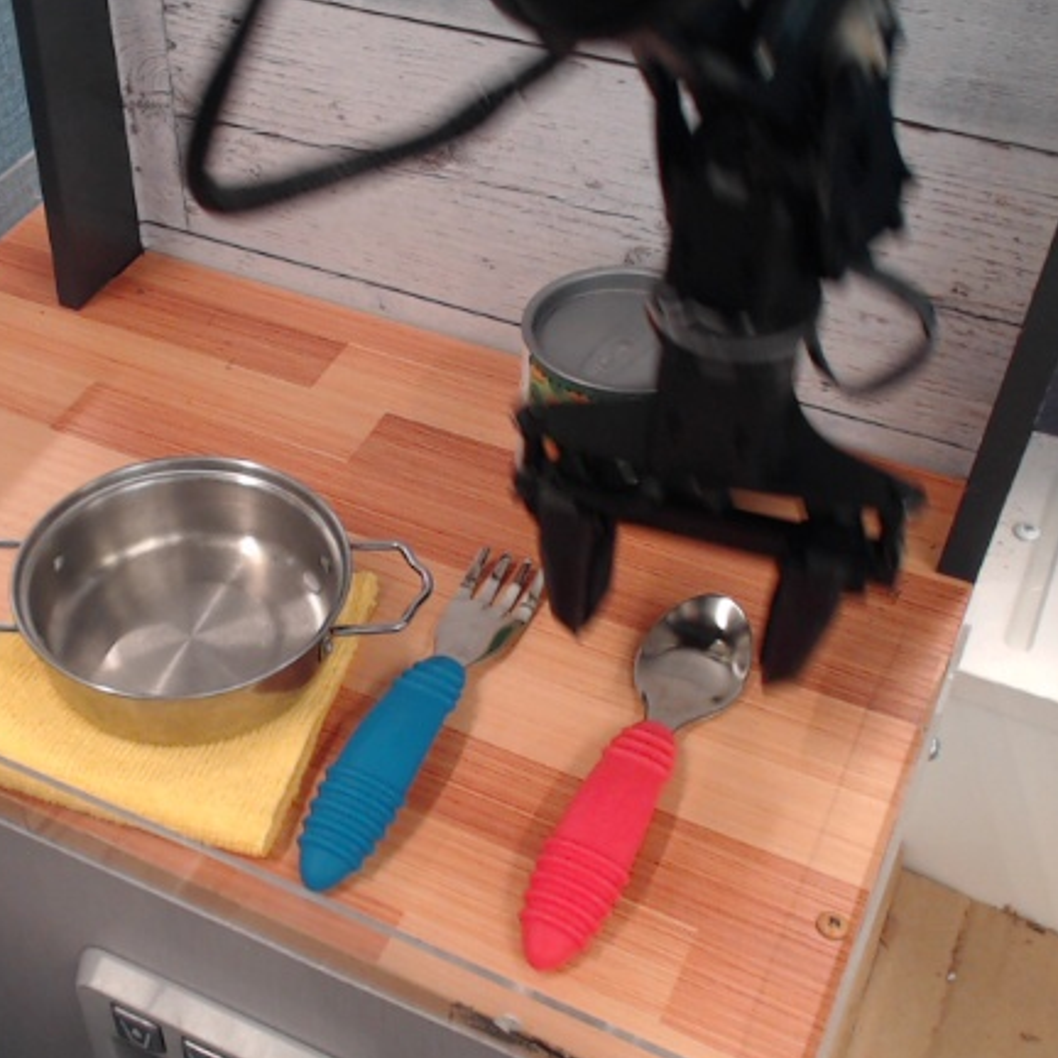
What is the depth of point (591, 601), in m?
0.42
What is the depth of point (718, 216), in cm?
32.0
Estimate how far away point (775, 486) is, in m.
0.36
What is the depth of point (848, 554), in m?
0.37
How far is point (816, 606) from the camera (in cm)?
37.7
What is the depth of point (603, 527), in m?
0.41
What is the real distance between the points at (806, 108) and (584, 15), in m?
0.07
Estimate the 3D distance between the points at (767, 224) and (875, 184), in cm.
2.7
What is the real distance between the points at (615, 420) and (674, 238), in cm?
6.3
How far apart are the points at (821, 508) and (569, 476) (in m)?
0.06
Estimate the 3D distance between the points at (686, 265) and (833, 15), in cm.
6.8
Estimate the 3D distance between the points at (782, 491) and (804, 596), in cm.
3.1
